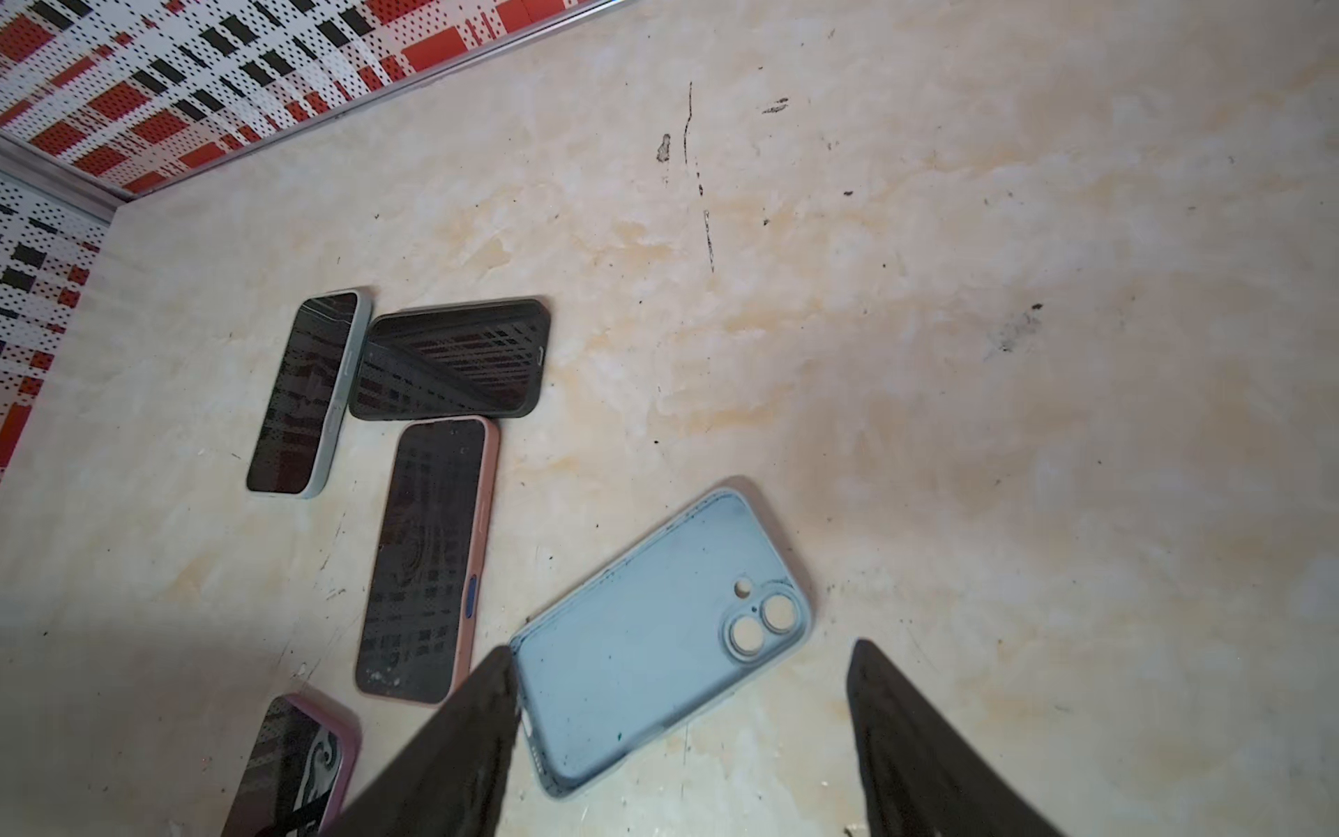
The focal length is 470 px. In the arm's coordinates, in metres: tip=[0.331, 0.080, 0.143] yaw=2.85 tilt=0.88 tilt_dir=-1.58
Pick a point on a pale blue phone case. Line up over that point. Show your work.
Pale blue phone case: at (637, 623)
Spot straight below the gripper: (766, 636)
Gap right in the image ≈ -0.063 m
Gap up in the image ≈ 0.004 m
Image right, in the arm's axes = (cos(yaw), sin(yaw)) = (cos(2.85), sin(2.85)) = (-0.958, 0.287)
Image up, in the arm's axes = (-sin(yaw), cos(yaw)) = (-0.287, -0.958)
Move = gap right × image right + gap up × image up = -0.063 × (-0.958, 0.287) + 0.004 × (-0.287, -0.958) = (0.059, -0.022) m
Goal = tip + move = (0.331, 0.080) + (0.059, -0.022) = (0.390, 0.058) m
Length of the move = √(0.059² + (-0.022)²) = 0.063 m
Already lined up (within 0.02 m)? 0.063 ≥ 0.02, so no
